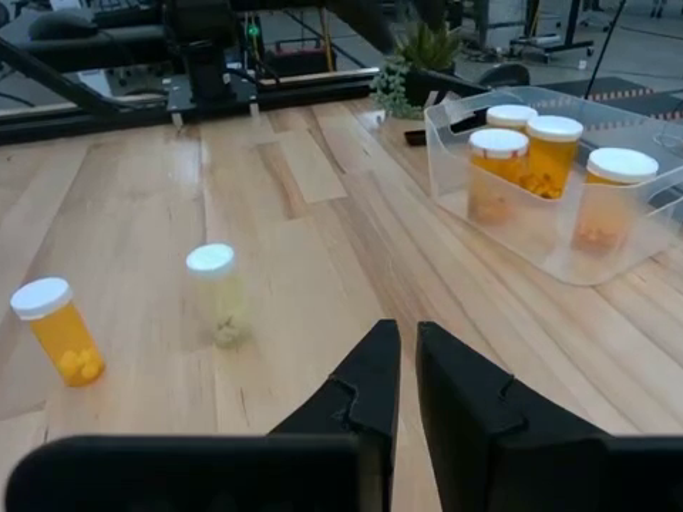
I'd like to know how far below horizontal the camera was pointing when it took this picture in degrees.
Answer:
34
